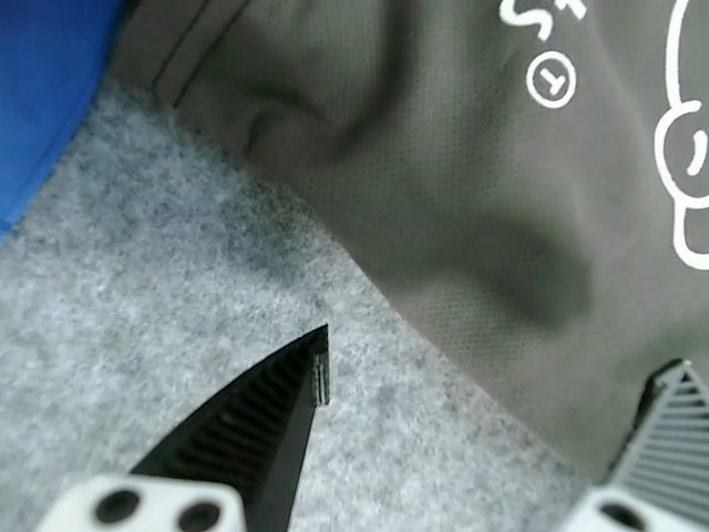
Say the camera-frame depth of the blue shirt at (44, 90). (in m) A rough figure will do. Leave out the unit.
0.11
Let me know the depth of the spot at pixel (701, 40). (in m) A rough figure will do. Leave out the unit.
0.13
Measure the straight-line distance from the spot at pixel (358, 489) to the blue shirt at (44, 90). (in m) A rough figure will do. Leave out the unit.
0.13
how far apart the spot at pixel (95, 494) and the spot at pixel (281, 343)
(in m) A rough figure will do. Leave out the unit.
0.07
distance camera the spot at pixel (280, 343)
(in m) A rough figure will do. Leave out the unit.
0.13
